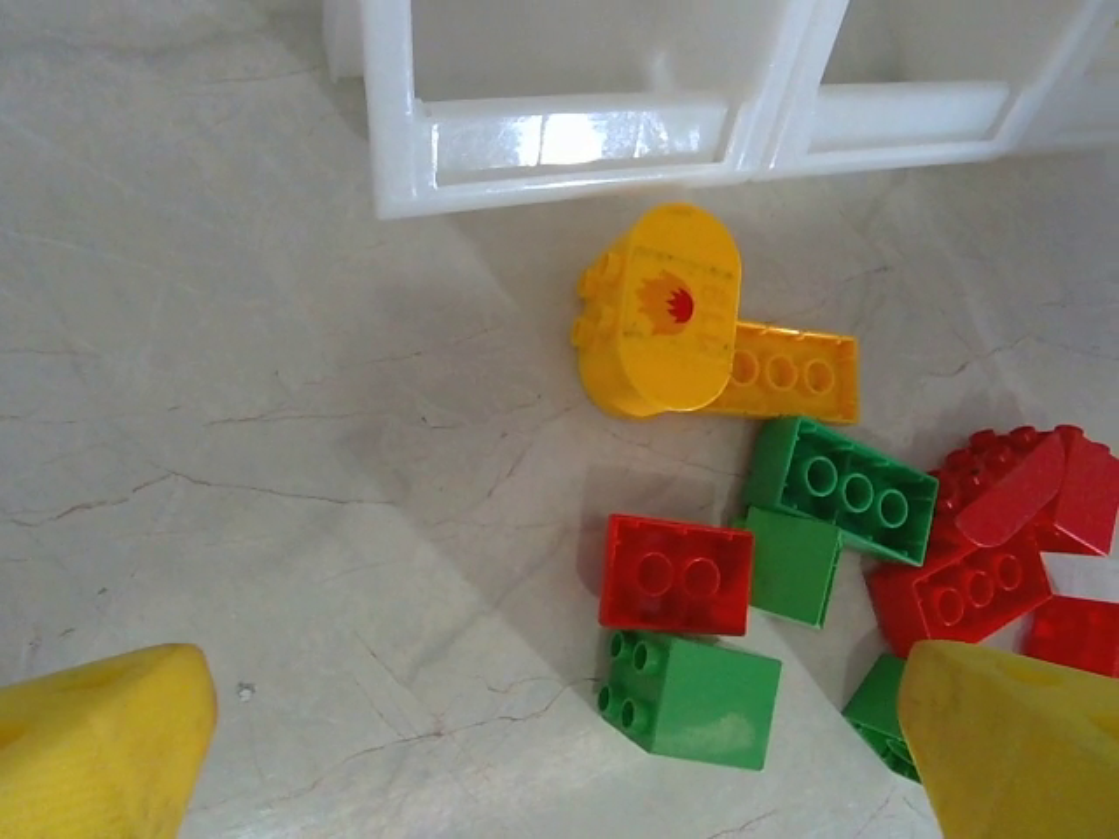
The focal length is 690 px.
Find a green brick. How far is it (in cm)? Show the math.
Position in the image: (794, 549)
Opposite edges: (770, 613), (792, 516)
Span in the image = √((792 - 770)² + (613 - 516)²) = 99 px
True span ≈ 3.1 cm
Distance = focal length × true span / span in the image = 690 × 3.1 / 99 = 21.6 cm
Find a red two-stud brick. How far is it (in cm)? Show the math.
Position in the image: (677, 577)
Opposite edges: (671, 631), (682, 523)
Span in the image = √((682 - 671)² + (631 - 523)²) = 109 px
True span ≈ 3.1 cm
Distance = focal length × true span / span in the image = 690 × 3.1 / 109 = 19.6 cm
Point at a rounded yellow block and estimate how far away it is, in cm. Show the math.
Position in the image: (654, 327)
Opposite edges: (645, 415), (666, 204)
Span in the image = √((666 - 645)² + (415 - 204)²) = 212 px
True span ≈ 6.3 cm
Distance = focal length × true span / span in the image = 690 × 6.3 / 212 = 20.5 cm
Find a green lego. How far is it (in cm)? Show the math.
Position in the image: (693, 700)
Opposite edges: (607, 684), (771, 714)
Span in the image = √((771 - 607)² + (714 - 684)²) = 167 px
True span ≈ 4.8 cm
Distance = focal length × true span / span in the image = 690 × 4.8 / 167 = 19.8 cm
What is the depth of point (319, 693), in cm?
18.7
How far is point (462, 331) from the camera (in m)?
0.212
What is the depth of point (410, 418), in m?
0.203
